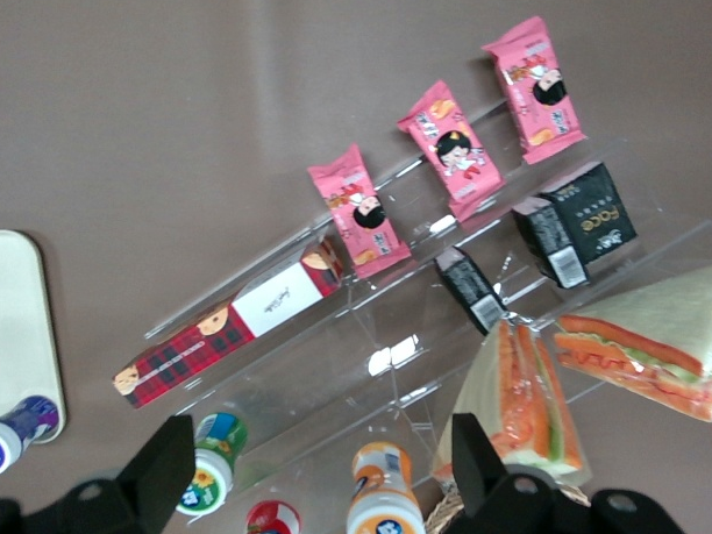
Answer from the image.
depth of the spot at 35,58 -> Looks like 47.7 cm.
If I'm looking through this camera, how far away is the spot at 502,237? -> Roughly 49.4 cm.
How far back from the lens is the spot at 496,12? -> It's about 45.7 cm away.
